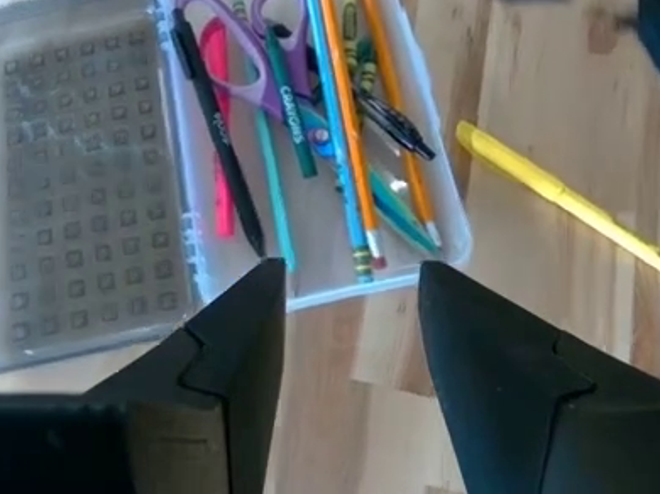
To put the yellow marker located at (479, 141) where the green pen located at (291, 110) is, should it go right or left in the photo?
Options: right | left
left
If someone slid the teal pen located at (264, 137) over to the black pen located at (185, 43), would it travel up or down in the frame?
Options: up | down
up
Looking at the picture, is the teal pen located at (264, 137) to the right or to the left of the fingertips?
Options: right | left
left
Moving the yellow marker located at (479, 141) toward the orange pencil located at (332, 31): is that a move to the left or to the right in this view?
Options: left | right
left
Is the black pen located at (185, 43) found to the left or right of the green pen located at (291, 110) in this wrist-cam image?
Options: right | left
left
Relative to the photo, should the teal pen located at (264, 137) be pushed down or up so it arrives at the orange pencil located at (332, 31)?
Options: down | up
up
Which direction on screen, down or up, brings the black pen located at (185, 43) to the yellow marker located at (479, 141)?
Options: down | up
down
